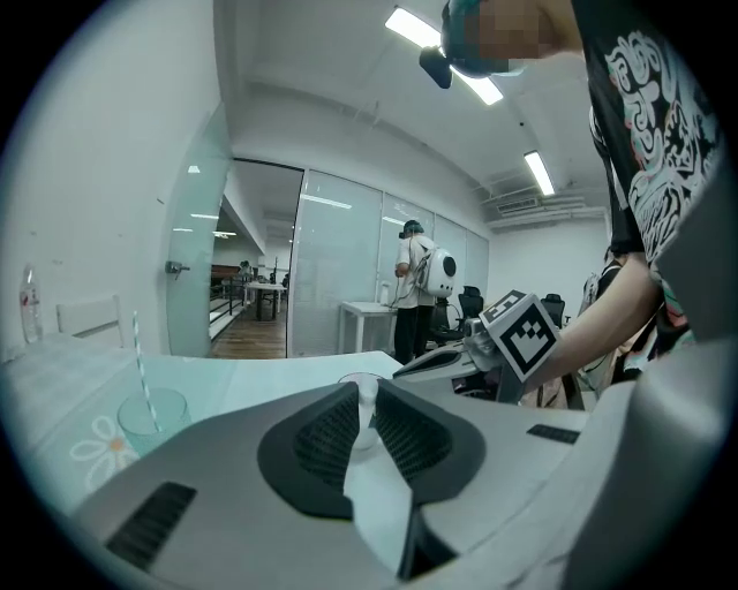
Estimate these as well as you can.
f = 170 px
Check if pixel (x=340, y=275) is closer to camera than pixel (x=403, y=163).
Yes

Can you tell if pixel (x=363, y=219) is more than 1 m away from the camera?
Yes

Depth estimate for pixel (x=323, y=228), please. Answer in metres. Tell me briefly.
From where the picture was taken, pixel (x=323, y=228) is about 1.88 m away.

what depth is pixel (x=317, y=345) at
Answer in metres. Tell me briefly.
In this image, the depth of pixel (x=317, y=345) is roughly 1.95 m.

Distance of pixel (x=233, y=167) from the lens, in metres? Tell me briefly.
Measured from the camera, pixel (x=233, y=167) is 1.50 m away.

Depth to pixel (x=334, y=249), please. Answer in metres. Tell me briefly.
Relative to the camera, pixel (x=334, y=249) sits at a depth of 1.96 m.

